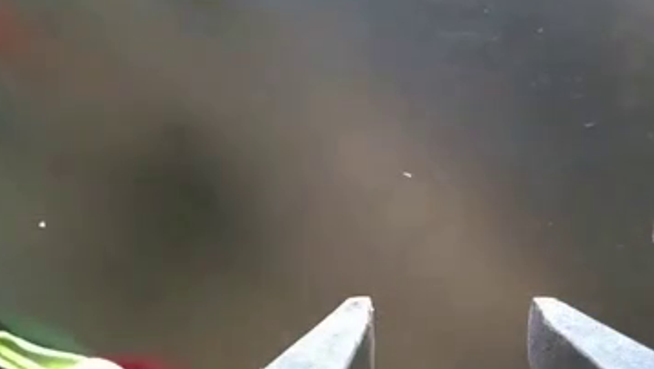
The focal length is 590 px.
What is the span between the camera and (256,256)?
0.285 meters

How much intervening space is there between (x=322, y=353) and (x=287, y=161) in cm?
21.7

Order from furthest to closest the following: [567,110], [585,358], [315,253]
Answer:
1. [315,253]
2. [567,110]
3. [585,358]

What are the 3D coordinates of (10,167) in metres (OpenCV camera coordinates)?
(-0.178, -0.009, 0.364)

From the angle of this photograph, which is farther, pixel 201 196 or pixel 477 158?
pixel 201 196

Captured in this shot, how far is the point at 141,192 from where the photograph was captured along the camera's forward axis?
32.2cm

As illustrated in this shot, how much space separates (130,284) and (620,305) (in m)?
0.231

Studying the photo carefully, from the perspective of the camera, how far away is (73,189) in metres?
0.340

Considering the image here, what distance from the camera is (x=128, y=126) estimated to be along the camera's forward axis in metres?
0.337

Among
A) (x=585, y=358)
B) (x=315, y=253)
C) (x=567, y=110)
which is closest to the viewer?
(x=585, y=358)

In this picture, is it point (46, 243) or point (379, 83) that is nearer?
point (379, 83)

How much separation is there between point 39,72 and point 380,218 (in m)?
0.234

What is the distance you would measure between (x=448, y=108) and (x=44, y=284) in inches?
9.05

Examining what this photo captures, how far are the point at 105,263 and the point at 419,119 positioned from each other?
0.177 meters

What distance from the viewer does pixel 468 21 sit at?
275 mm

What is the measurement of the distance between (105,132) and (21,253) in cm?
8.0

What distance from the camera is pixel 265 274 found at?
0.281 meters

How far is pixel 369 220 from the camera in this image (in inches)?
10.53

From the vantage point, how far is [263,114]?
0.305m

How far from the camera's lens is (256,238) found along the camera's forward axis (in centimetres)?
28.8

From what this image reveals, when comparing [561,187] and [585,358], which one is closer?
[585,358]

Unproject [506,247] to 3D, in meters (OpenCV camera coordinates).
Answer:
(0.075, 0.026, 0.240)

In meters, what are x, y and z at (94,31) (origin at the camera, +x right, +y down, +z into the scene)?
(-0.132, -0.087, 0.367)
